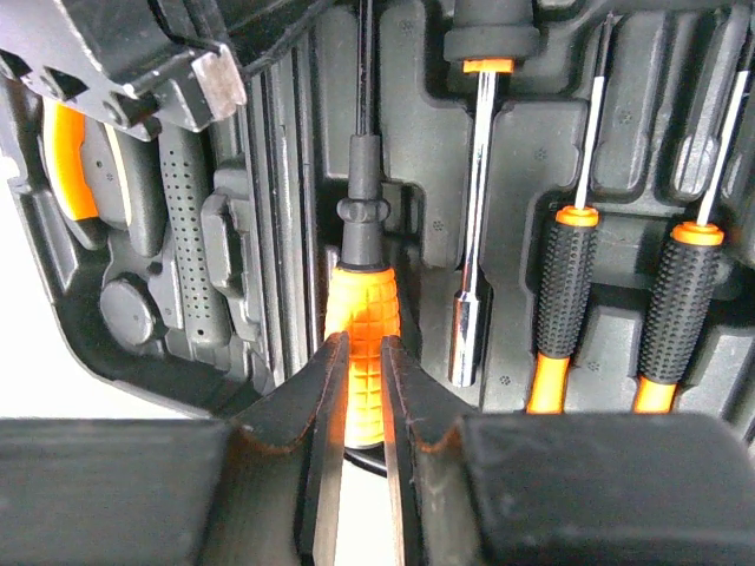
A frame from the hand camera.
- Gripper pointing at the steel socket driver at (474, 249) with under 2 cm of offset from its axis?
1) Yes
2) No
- 2
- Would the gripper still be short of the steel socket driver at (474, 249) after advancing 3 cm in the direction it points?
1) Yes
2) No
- 2
